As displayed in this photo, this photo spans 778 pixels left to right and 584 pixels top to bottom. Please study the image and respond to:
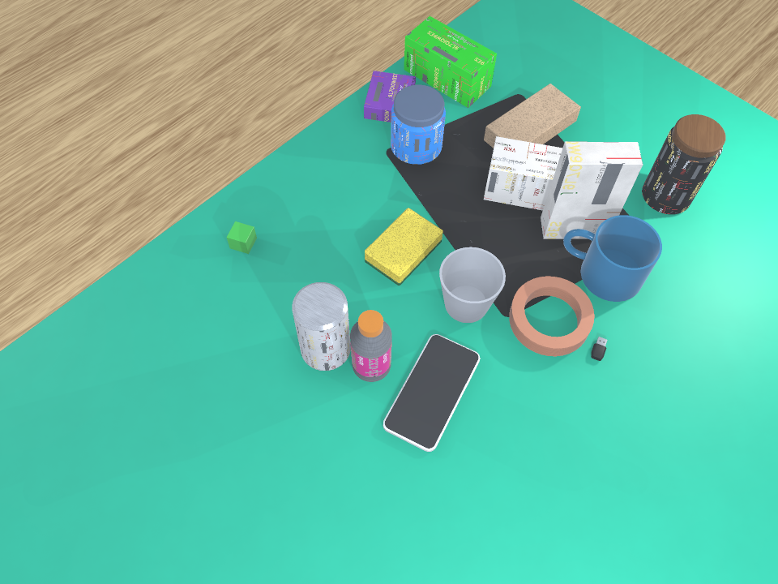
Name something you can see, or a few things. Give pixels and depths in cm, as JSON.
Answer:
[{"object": "can", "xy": [322, 325], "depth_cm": 86.8}, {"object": "jar", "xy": [683, 164], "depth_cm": 100.8}]

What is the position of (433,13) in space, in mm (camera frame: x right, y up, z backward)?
(153, 948, -2537)

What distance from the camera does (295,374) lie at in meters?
0.969

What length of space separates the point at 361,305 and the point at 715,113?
0.673 meters

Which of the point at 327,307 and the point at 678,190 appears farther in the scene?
the point at 678,190

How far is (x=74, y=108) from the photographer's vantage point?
2.299 meters

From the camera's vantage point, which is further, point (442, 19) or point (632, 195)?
point (442, 19)

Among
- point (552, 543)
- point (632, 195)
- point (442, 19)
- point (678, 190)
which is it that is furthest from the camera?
point (442, 19)

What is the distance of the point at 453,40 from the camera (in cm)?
118.5

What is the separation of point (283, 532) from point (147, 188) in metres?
1.515

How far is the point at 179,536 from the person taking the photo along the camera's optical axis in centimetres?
86.5

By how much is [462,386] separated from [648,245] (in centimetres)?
32.2

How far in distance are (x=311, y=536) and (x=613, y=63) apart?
0.912 metres

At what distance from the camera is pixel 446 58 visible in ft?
3.818

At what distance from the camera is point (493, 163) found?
1.056m

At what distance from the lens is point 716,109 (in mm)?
1214

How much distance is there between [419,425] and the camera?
92.8 centimetres

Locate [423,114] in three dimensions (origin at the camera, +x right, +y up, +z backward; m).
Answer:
(0.049, 0.254, -1.068)
